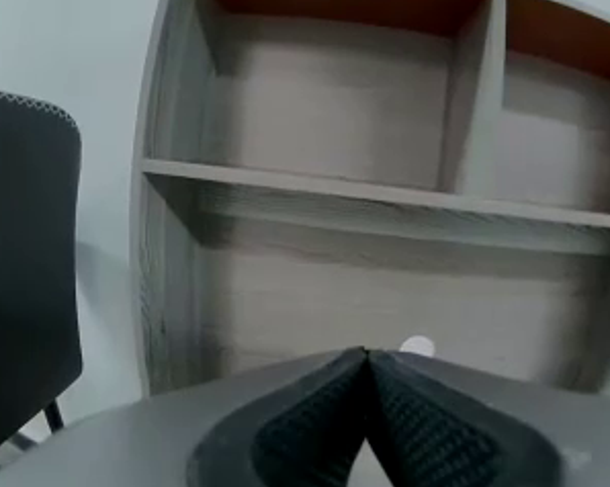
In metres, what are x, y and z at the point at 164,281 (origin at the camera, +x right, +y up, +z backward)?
(-0.155, -0.044, -0.340)

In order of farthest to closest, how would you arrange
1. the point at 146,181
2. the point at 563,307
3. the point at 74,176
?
the point at 563,307
the point at 74,176
the point at 146,181

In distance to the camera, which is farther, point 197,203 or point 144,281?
point 197,203

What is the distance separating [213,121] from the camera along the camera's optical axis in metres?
0.378

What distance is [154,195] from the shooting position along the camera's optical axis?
11.64 inches

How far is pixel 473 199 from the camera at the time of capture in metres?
0.230

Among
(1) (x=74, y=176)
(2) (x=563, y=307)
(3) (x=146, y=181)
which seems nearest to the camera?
(3) (x=146, y=181)

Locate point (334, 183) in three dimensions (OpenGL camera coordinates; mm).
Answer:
(23, 49, -246)

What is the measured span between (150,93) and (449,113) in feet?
1.040

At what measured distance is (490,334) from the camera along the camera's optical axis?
39.0cm

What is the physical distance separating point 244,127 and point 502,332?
45.5 cm

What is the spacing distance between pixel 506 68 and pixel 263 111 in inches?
12.81

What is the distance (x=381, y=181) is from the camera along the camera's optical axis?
364 millimetres

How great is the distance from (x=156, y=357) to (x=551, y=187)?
0.532 meters

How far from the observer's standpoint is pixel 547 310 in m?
0.369

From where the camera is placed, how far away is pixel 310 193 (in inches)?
14.34

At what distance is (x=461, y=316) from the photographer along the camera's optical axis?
0.390m

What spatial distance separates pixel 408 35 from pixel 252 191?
279mm

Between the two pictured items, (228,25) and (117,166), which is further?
(117,166)

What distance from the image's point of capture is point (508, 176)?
33.7cm

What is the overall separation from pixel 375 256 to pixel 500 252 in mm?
171

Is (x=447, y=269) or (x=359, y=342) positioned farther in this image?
(x=359, y=342)

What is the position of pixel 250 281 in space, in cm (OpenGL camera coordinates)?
(-7.2, -5.1, -42.0)
